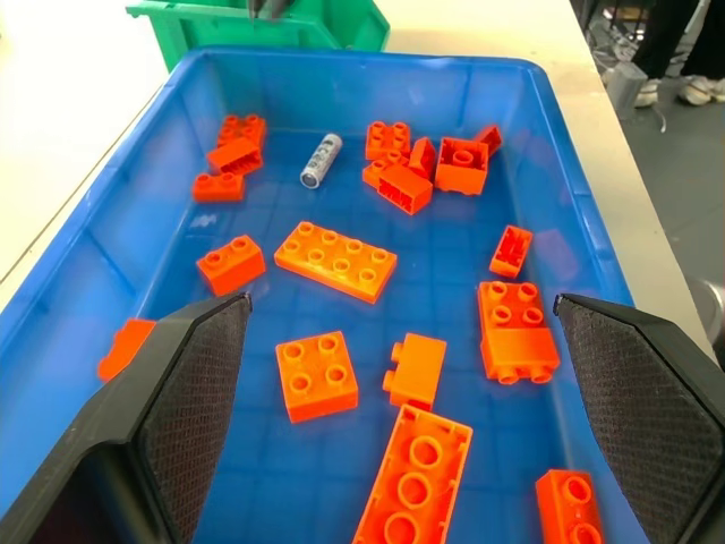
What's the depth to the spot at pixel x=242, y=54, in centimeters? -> 29.4
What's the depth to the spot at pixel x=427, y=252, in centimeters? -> 25.9
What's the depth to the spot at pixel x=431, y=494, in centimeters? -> 16.2
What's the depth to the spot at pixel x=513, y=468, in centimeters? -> 18.3
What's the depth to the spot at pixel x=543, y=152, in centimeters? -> 24.3
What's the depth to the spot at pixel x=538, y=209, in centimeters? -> 24.0
